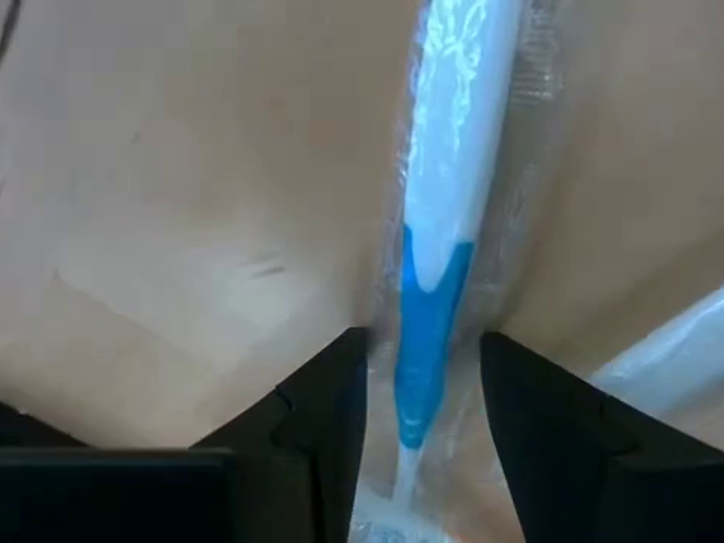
farther of pixel (549, 171) and pixel (36, 332) ... Pixel (36, 332).
pixel (231, 46) depth value ... 0.077 meters.
pixel (460, 242) depth (from camera) ... 0.085 meters.
closest to lens, pixel (471, 26) or pixel (162, 165) ... Pixel (471, 26).
pixel (460, 242) to pixel (471, 26) straight line ... 0.034 meters.
